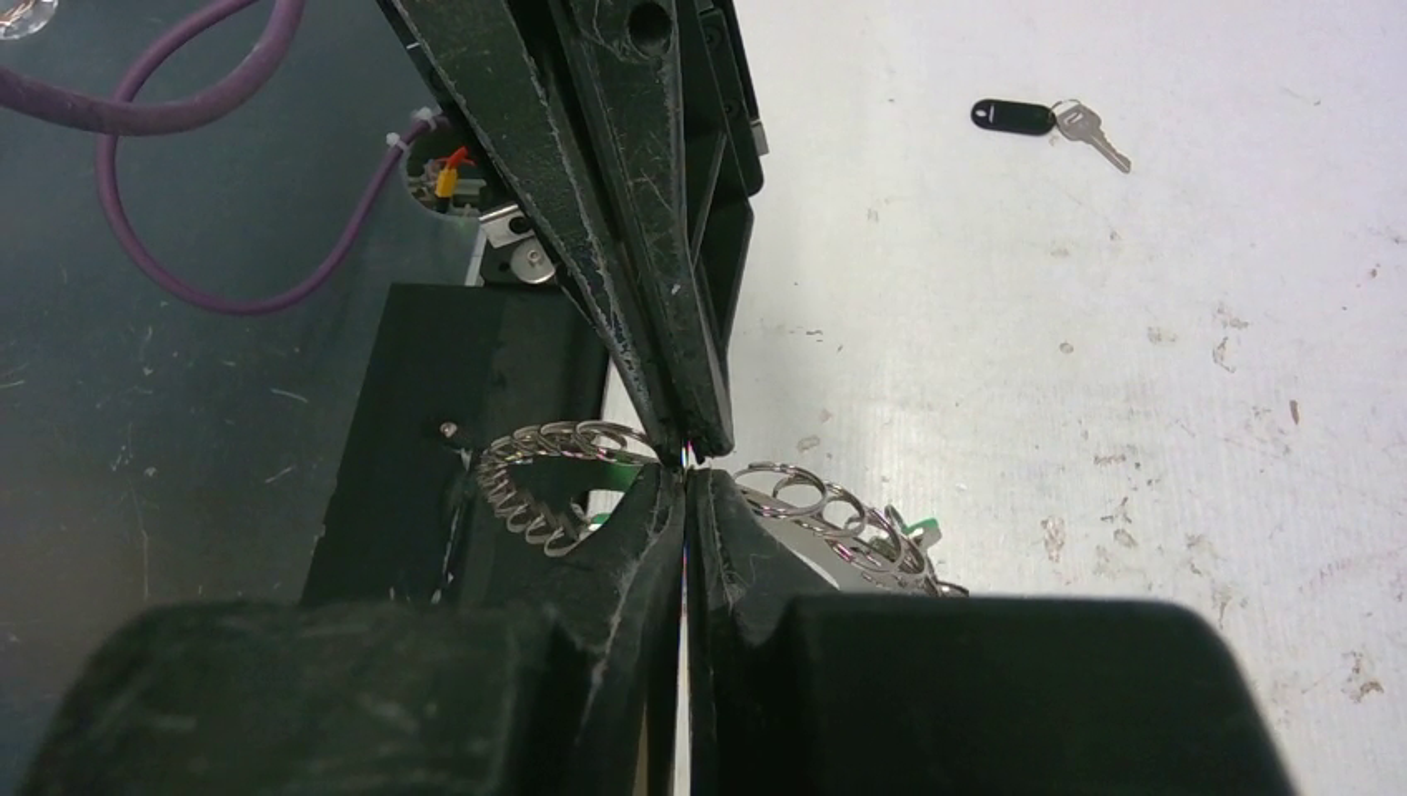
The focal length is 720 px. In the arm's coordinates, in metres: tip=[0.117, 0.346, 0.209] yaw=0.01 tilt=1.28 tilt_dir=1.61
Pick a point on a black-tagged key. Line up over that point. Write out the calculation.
Black-tagged key: pixel (999, 115)
Where the gripper would land: (730, 609)
Gap right in the image ≈ 0.167 m
Gap up in the image ≈ 0.281 m
Image right, in the arm's axes = (cos(yaw), sin(yaw)) = (cos(0.01), sin(0.01)) = (1.000, 0.010)
Image up, in the arm's axes = (-sin(yaw), cos(yaw)) = (-0.010, 1.000)
Move = gap right × image right + gap up × image up = 0.167 × (1.000, 0.010) + 0.281 × (-0.010, 1.000) = (0.164, 0.283) m
Goal = tip + move = (0.117, 0.346) + (0.164, 0.283) = (0.281, 0.629) m
Length of the move = √(0.164² + 0.283²) = 0.327 m
Already lined up (within 0.02 m)? 0.327 ≥ 0.02, so no
